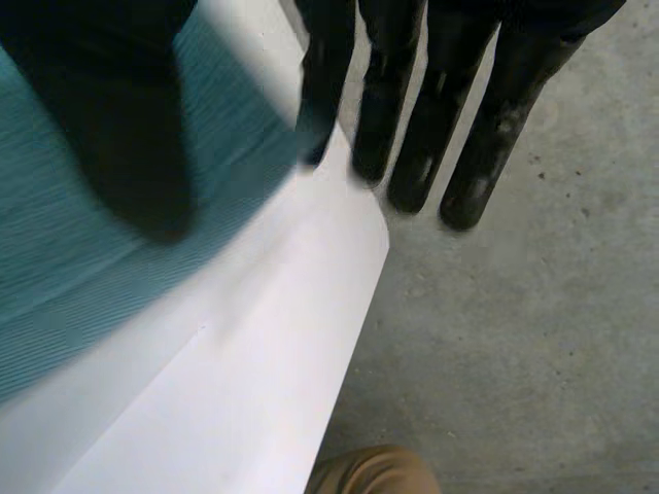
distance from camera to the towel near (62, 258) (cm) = 16.6
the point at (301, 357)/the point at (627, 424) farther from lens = point at (627, 424)
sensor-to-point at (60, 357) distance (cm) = 15.5
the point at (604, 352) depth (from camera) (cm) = 58.7
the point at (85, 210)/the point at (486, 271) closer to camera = point at (85, 210)
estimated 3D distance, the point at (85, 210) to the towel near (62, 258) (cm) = 2.6
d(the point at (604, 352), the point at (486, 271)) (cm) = 21.2
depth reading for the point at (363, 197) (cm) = 53.1
